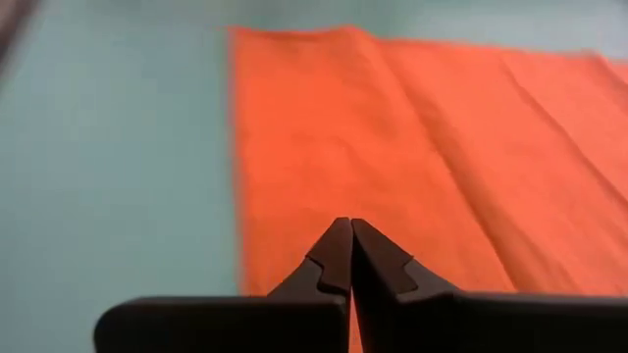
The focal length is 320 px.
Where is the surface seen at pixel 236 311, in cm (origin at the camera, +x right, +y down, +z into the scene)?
(-0.8, 1.4, 3.4)

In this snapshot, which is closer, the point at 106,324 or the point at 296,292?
the point at 106,324

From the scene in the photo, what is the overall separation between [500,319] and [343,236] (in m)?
0.055

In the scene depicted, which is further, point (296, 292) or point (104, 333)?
point (296, 292)

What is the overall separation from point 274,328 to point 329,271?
3.4 cm

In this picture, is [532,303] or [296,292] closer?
[532,303]

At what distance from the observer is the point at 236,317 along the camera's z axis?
0.033 metres

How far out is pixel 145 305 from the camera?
0.112 feet

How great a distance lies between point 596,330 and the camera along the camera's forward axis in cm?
3.4

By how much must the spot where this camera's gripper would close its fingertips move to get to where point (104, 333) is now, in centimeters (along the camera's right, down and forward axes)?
(-3.3, -0.2, -7.5)

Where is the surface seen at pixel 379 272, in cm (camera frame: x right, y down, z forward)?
(1.4, 2.0, 6.8)

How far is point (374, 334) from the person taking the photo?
0.074 metres

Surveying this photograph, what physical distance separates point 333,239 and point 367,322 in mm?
22

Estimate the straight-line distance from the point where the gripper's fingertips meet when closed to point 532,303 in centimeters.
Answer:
7.6

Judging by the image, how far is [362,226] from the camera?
95 mm

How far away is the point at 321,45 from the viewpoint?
272mm

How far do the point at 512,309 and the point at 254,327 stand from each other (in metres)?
0.027

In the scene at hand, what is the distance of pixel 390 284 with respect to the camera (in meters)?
0.062

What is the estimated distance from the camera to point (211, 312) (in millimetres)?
33

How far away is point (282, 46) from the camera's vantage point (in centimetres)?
26.3

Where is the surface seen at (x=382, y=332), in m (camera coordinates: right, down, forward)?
(0.014, 0.034, 0.068)
